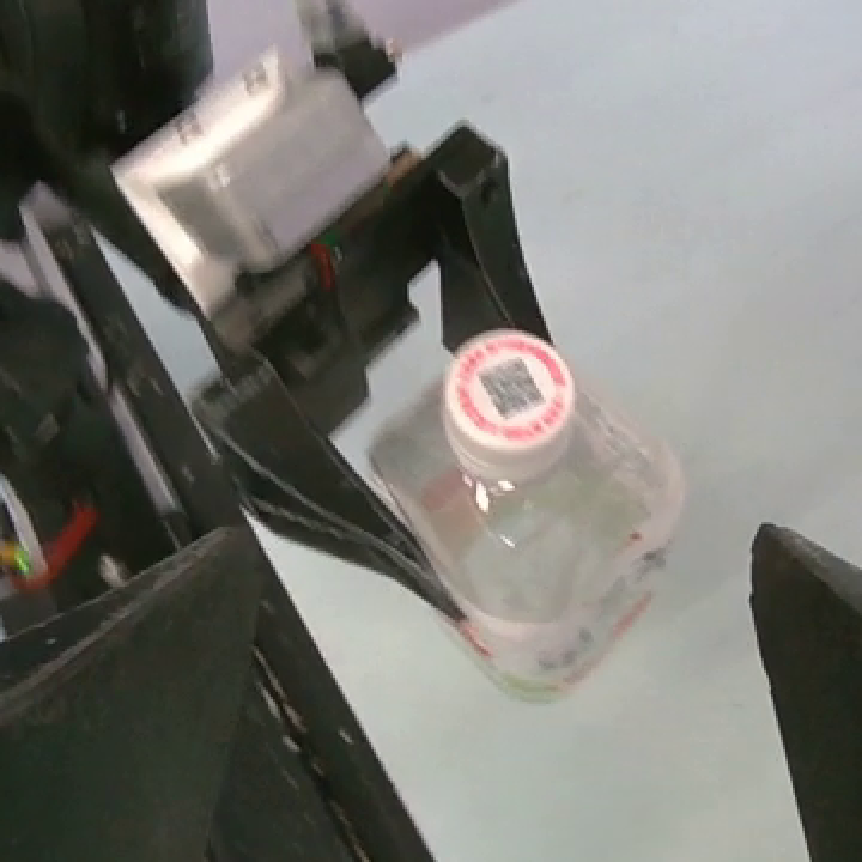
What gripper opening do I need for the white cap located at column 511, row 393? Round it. 1 in
